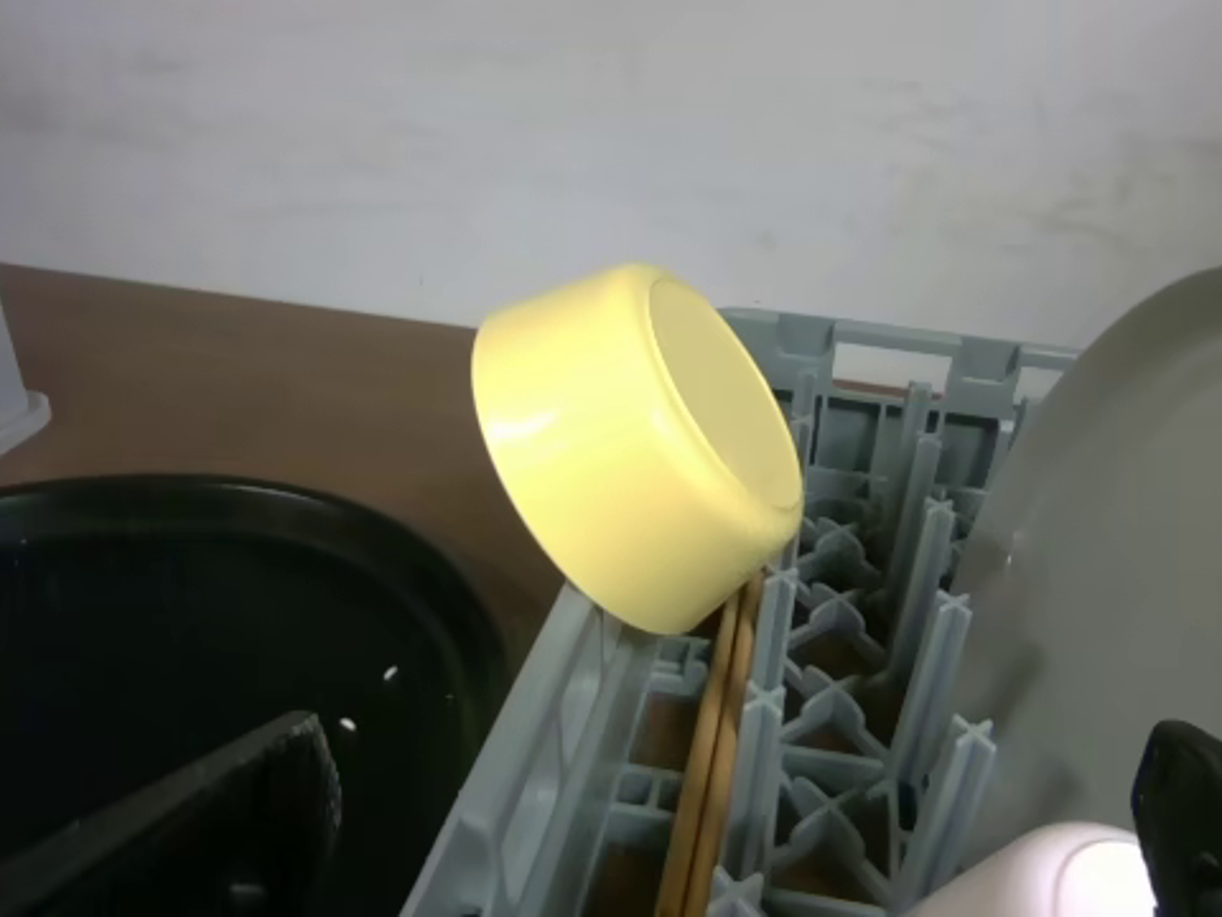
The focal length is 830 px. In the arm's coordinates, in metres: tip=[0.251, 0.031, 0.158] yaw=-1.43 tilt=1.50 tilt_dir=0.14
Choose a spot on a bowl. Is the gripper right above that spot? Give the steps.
Bowl: pixel (640, 447)
Going straight down, the gripper lands: below the image
Gap right in the image ≈ -0.021 m
Gap up in the image ≈ 0.120 m
Image right, in the arm's axes = (cos(yaw), sin(yaw)) = (cos(-1.43), sin(-1.43)) = (0.140, -0.990)
Image up, in the arm's axes = (-sin(yaw), cos(yaw)) = (0.990, 0.140)
Move = gap right × image right + gap up × image up = -0.021 × (0.140, -0.990) + 0.120 × (0.990, 0.140) = (0.116, 0.038) m
New position = tip + move = (0.251, 0.031) + (0.116, 0.038) = (0.367, 0.069) m
Length of the move = √(0.116² + 0.038²) = 0.122 m
Lined up (within 0.02 m)? 0.122 ≥ 0.02, so no
